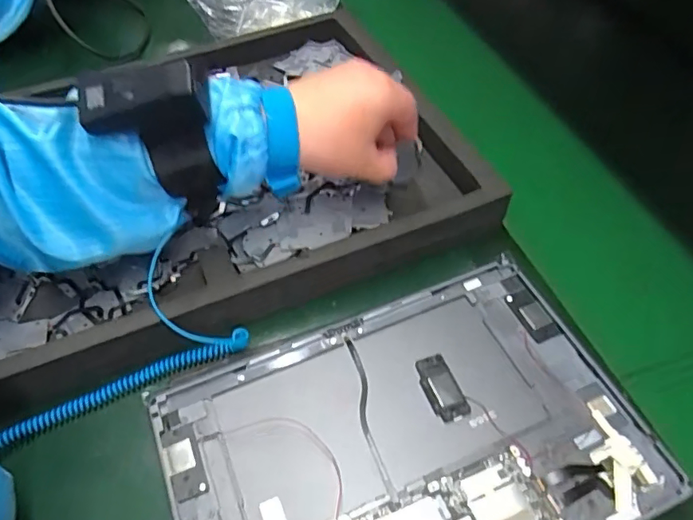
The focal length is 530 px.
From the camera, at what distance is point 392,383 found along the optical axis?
0.322m

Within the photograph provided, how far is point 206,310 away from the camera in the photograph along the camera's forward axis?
13.14 inches

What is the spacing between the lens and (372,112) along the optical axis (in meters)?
0.331

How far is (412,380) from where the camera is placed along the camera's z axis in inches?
12.67

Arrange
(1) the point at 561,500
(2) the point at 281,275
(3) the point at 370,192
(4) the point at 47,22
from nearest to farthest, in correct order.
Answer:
(1) the point at 561,500 → (2) the point at 281,275 → (3) the point at 370,192 → (4) the point at 47,22

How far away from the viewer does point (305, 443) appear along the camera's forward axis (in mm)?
300

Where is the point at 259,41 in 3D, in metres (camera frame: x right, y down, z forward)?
(-0.088, -0.219, 0.527)

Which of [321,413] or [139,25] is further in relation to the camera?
[139,25]

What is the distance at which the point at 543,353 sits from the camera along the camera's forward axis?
1.094 feet

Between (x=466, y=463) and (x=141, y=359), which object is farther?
(x=141, y=359)

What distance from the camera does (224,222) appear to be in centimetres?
38.5

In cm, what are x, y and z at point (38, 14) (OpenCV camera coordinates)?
(-31.5, -25.1, 52.4)

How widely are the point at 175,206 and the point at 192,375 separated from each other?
0.106 meters

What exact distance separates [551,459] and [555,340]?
0.248 ft

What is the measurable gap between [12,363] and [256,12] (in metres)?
0.414

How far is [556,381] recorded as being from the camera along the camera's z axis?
32.2 centimetres

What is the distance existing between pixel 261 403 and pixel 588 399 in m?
0.192

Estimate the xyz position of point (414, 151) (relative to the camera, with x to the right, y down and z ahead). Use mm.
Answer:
(51, -82, 401)

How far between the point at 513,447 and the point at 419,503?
6.2 centimetres

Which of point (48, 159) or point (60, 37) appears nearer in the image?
point (48, 159)

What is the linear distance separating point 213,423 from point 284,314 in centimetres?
8.9

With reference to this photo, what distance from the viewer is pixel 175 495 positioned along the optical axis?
28.4 centimetres

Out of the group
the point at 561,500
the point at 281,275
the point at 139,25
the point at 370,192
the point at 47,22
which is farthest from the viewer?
the point at 139,25
